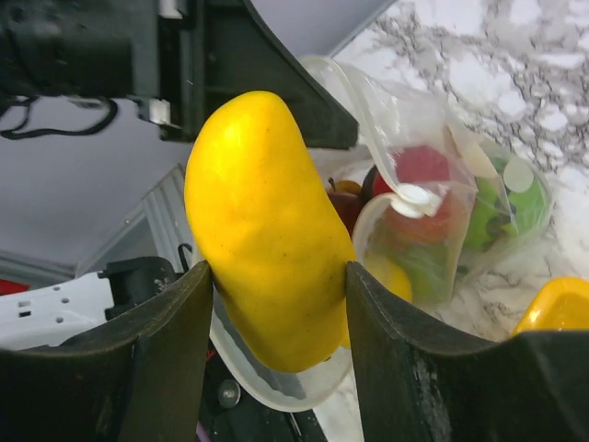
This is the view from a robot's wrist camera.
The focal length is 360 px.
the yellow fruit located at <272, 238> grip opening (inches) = 2.0
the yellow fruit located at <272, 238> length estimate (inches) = 4.1
